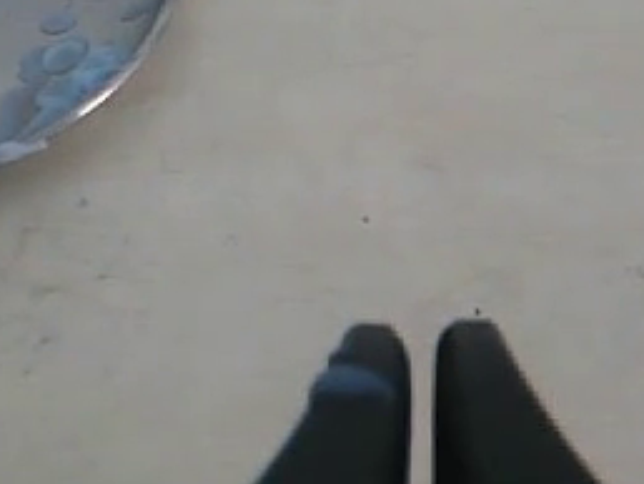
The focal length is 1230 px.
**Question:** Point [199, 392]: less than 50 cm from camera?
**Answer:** yep

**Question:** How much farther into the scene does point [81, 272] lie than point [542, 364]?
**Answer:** 5.2 cm

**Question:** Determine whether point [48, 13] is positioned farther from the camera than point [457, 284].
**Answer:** yep

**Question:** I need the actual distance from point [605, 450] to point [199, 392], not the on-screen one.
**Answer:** 10.7 cm

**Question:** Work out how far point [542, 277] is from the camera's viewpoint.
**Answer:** 34.6 cm

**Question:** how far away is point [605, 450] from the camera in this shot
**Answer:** 30.5 cm

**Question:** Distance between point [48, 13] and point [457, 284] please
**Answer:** 21.7 cm

